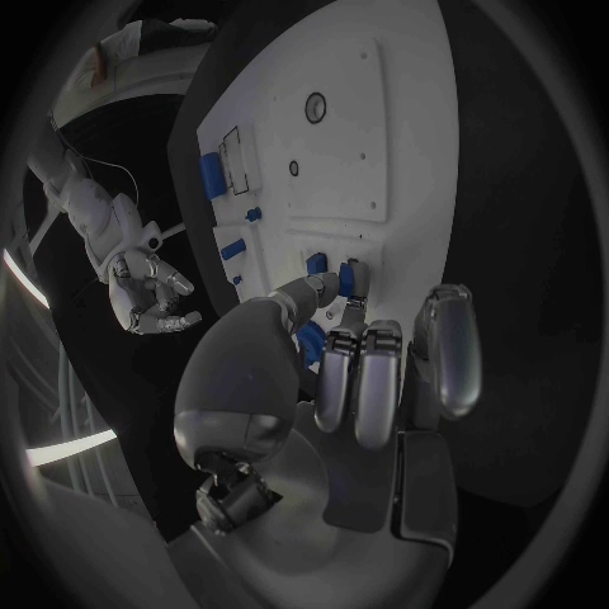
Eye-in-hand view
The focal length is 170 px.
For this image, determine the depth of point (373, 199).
115 mm
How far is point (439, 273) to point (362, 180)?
83 mm
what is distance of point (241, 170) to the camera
178 mm
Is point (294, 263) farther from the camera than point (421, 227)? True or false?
True
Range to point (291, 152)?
140 mm
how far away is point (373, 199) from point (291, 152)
88 mm
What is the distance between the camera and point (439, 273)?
110 mm
